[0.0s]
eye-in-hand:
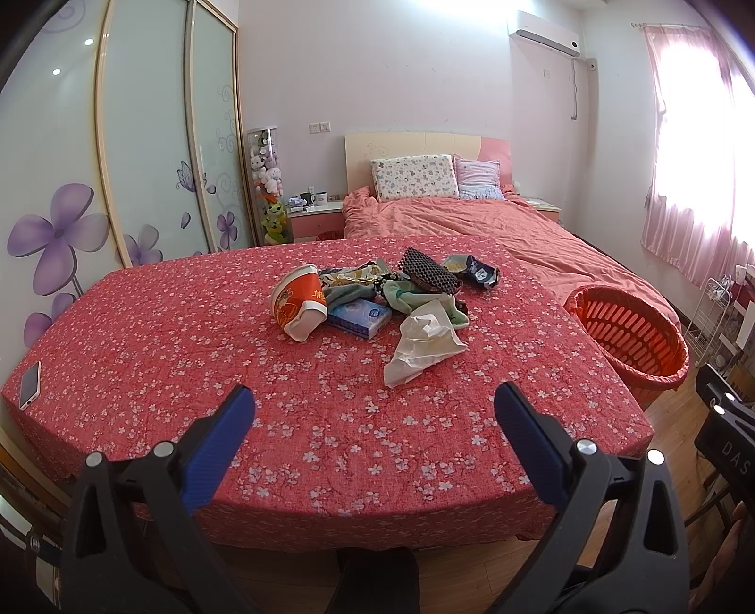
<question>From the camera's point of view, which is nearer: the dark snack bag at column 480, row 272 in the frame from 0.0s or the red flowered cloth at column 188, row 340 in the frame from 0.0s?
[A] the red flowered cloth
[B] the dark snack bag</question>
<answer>[A]</answer>
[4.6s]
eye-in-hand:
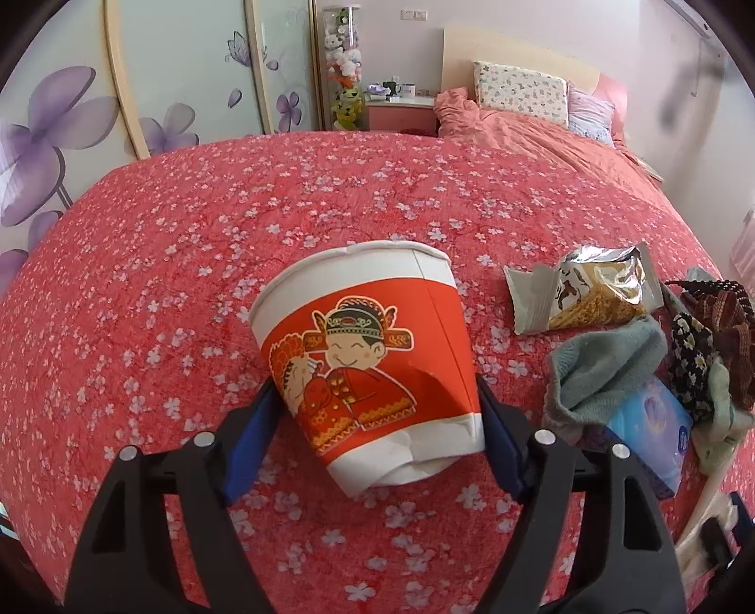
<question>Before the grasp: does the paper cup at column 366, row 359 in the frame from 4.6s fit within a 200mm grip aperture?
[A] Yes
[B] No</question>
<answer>[A]</answer>
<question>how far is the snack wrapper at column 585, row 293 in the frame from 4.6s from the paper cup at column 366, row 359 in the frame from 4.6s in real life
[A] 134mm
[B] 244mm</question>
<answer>[A]</answer>
